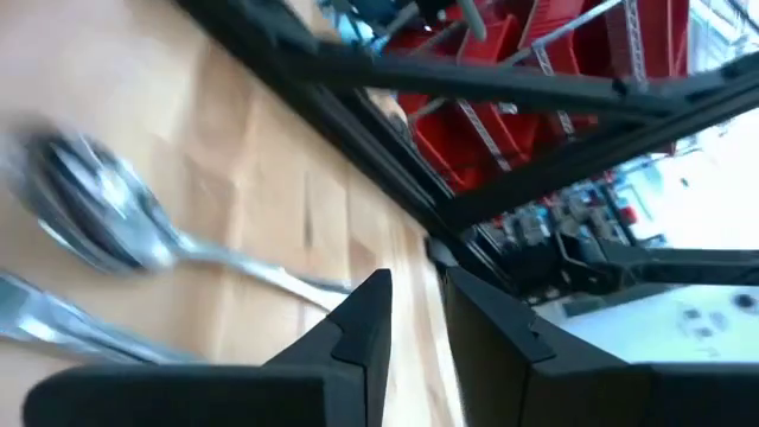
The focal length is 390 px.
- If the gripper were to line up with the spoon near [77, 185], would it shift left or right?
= left
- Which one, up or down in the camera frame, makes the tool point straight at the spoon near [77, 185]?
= up
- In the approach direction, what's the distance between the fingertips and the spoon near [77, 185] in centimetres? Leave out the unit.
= 2.3
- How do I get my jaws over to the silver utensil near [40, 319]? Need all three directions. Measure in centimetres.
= 10.6 to the left / 0.8 down / 0.6 back
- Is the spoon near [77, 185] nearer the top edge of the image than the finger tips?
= yes
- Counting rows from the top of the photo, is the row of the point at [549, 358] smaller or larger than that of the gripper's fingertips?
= larger
